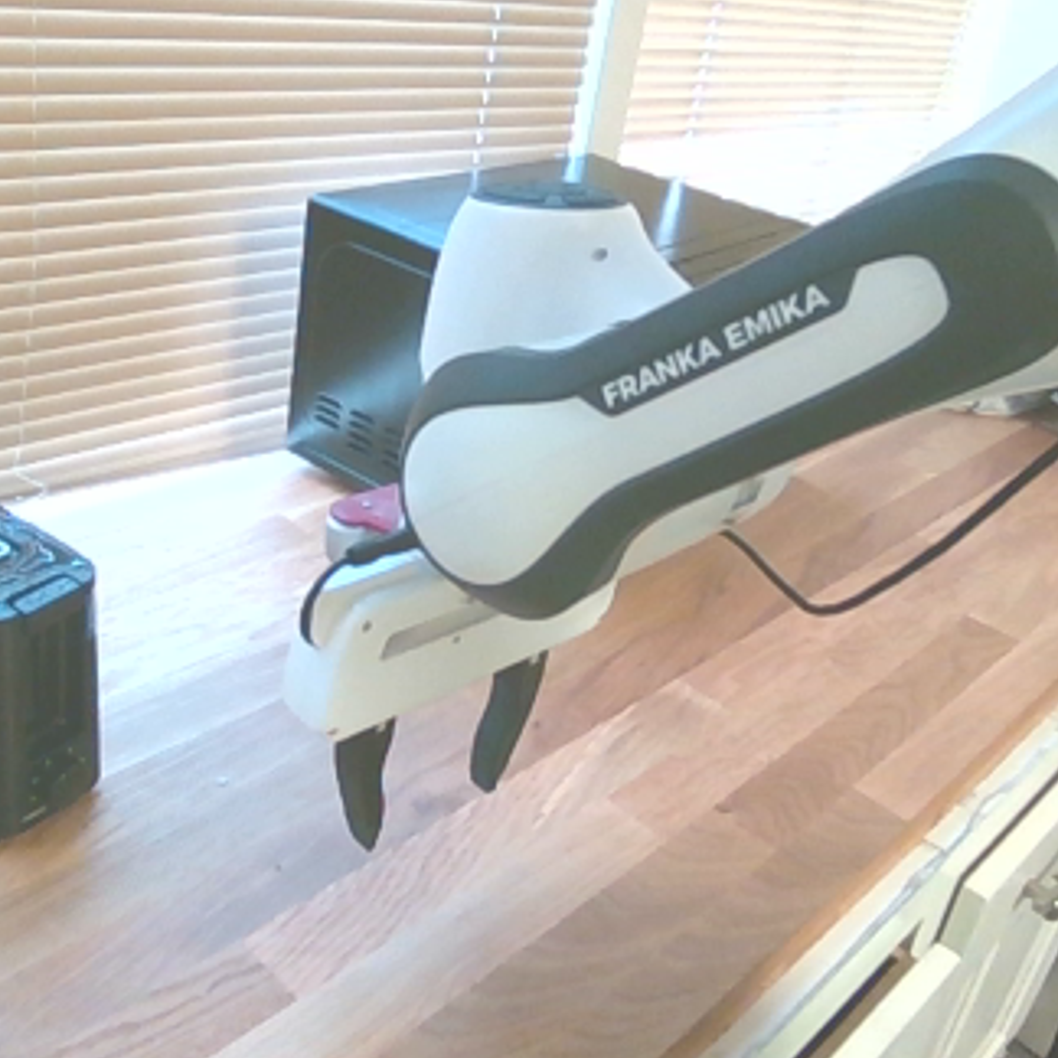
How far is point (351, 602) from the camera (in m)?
0.574
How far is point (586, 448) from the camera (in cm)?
42.8
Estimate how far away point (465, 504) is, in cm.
45.1
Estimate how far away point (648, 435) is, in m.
0.416
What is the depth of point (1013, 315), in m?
0.353
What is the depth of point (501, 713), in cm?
71.3
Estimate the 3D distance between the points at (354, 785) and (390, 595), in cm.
13.1
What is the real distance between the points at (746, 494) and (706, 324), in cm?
13.2
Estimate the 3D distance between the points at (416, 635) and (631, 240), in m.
0.208
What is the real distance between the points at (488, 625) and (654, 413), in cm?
25.6
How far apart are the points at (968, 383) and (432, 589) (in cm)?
29.4
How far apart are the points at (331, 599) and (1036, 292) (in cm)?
33.1
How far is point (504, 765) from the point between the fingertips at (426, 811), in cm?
5.0
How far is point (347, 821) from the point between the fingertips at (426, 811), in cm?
5.1
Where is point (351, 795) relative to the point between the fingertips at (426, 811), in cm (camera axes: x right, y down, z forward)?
-3.5, -2.1, -4.7
